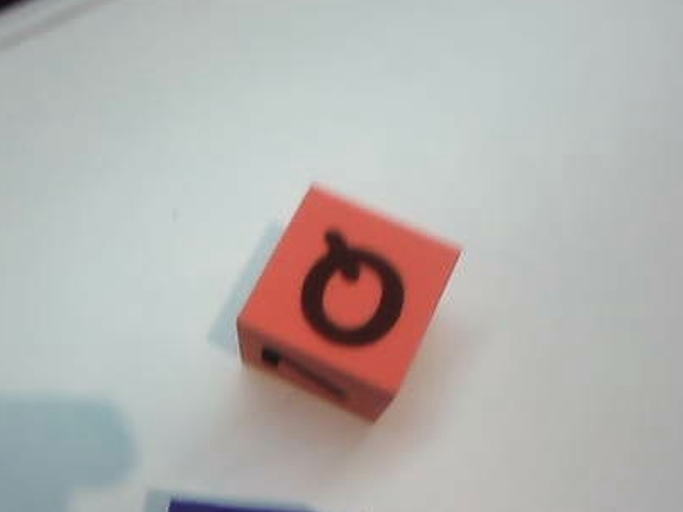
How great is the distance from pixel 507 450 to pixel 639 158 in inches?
5.11

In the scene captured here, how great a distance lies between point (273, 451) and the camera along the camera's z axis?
9.95 inches

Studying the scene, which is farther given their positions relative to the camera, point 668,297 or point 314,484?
point 668,297

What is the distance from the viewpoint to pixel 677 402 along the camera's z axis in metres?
0.274

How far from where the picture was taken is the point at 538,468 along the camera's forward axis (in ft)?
0.851

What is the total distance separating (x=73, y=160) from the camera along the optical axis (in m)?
0.287

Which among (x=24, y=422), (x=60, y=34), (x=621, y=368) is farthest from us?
(x=60, y=34)

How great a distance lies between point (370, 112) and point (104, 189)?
0.107 meters

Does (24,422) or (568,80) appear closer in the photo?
(24,422)

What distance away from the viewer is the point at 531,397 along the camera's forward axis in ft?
0.882

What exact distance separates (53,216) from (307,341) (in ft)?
0.393

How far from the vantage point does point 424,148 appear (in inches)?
11.95

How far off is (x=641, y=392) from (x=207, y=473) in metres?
0.153

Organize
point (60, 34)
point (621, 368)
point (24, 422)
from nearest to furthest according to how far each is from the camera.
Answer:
1. point (24, 422)
2. point (621, 368)
3. point (60, 34)

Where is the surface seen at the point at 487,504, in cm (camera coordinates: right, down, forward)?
(4.8, 8.2, 25.3)

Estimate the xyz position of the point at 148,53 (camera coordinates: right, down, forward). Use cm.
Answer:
(-7.7, -8.0, 30.9)

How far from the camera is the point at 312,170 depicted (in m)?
0.295

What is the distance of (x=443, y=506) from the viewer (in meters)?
0.252

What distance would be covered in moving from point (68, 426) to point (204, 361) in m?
0.049

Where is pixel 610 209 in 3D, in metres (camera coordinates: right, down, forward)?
(0.102, -0.017, 0.301)

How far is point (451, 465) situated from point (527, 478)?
2.6 cm

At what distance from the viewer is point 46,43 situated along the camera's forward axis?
1.003 feet

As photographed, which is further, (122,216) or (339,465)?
(122,216)
